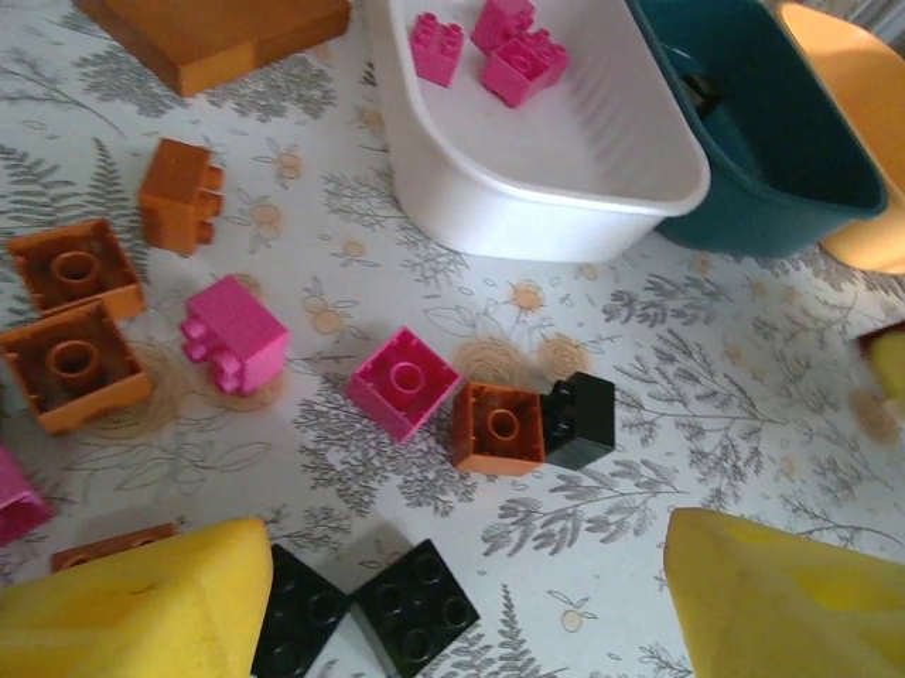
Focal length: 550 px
Please check if the fingers are aligned to the orange lego seen at (498, 427) within 3 centimeters.

No.

Does the TCP fall short of the orange lego seen at (498, 427) after 25 centimeters along its heading?

No.

